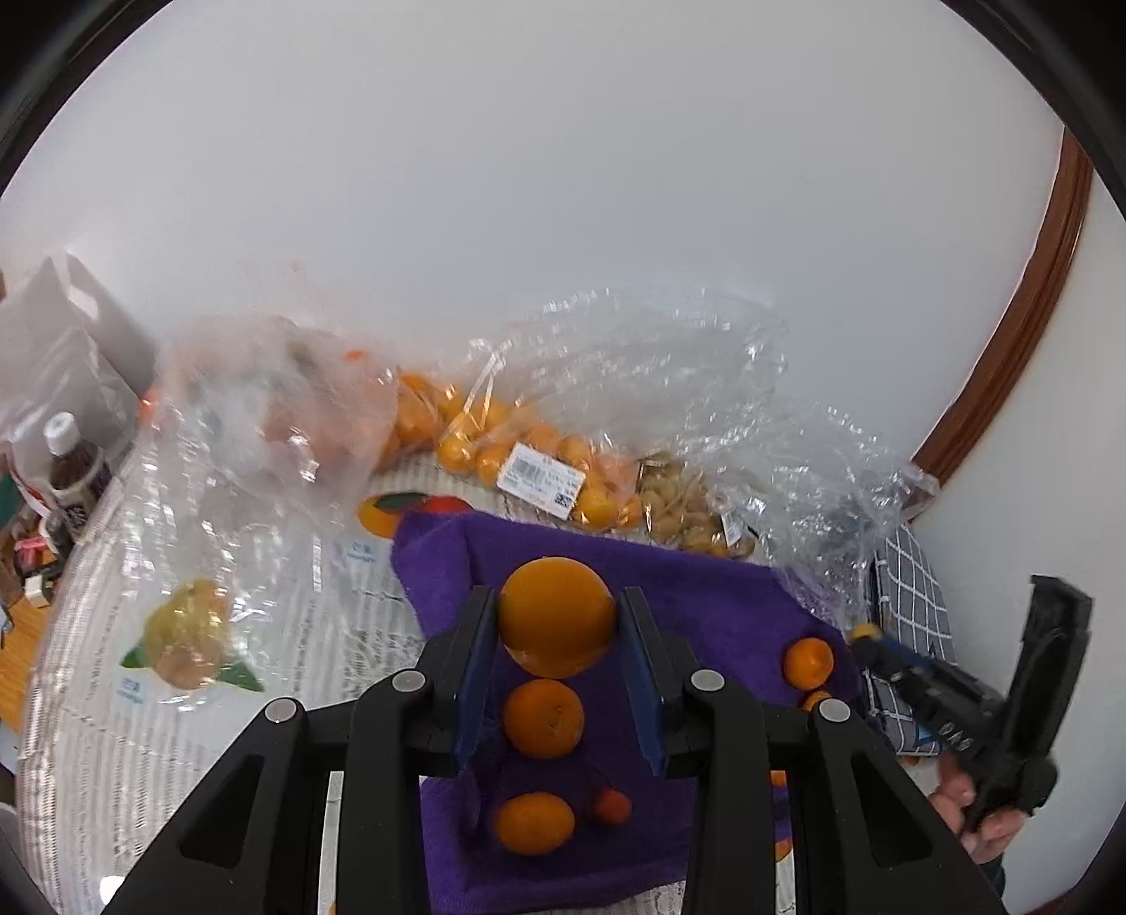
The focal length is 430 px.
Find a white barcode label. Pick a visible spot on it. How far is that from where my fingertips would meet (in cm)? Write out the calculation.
Where the fingertips would meet: at (555, 600), depth ≈ 13.1 cm
White barcode label: at (533, 478), depth ≈ 31.9 cm
Ahead = object depth - fingertip depth = 31.9 - 13.1 = 18.8 cm
Right of the fingertips ≈ -1.6 cm
Down from the fingertips ≈ -4.2 cm
Total distance = √(ahead² + right² + down²) = √(18.8² + (-1.6)² + (-4.2)²) = 19.3 cm
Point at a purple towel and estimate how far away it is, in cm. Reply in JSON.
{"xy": [732, 611], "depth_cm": 32.3}
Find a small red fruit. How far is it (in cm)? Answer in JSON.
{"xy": [611, 808], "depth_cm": 16.7}
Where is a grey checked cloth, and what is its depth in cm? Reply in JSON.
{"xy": [905, 595], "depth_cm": 38.5}
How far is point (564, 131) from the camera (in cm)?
24.9
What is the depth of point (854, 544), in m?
0.347
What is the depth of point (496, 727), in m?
0.185
